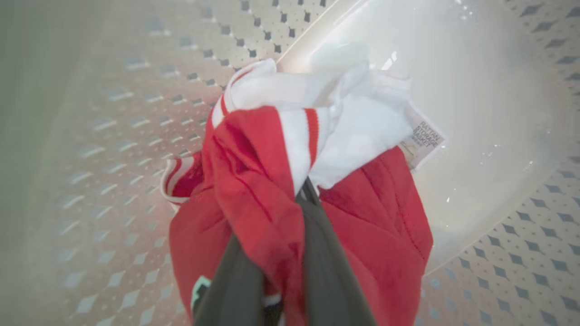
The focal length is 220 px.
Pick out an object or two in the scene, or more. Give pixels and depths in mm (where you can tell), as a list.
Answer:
- red-and-white jersey (253,154)
- perforated basket (136,113): 101 mm

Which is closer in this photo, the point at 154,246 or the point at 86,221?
the point at 86,221

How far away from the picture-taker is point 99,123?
0.088m

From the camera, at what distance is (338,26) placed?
0.511 ft

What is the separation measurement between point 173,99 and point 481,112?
20.0 cm

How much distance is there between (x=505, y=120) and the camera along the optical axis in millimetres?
146

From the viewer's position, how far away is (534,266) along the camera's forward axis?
11.7 centimetres

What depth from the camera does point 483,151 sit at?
155 millimetres

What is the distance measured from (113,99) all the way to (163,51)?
0.028 meters

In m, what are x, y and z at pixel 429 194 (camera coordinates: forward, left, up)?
(0.169, -0.108, -0.030)

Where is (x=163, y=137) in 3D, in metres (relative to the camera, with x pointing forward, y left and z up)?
(0.132, 0.077, 0.011)

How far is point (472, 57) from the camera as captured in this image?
0.143 metres

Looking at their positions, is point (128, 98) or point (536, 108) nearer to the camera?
point (128, 98)

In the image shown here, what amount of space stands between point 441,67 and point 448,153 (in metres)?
0.064

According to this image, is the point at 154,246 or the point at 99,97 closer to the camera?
the point at 99,97

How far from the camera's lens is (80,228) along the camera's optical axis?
0.337ft

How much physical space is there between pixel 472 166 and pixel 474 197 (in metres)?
0.023

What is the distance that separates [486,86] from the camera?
5.72 inches
